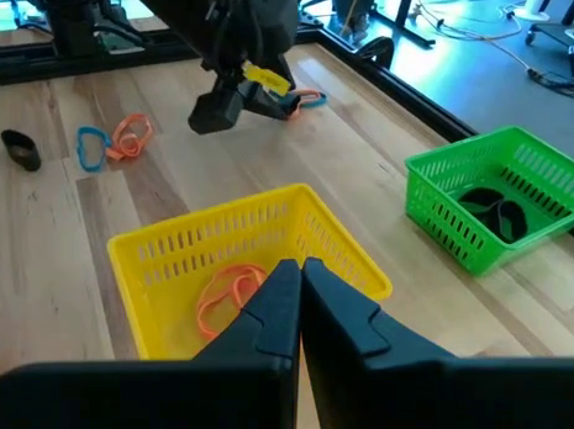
**Question:** To reach the yellow basket located at (273, 226), which way would the green basket located at (503, 162) need to slide across the image, right or left?
**Answer:** left

**Question:** The gripper's maximum opening is 34 centimetres. Is the green basket located at (503, 162) too wide to go between the fingers? True or false?
**Answer:** false

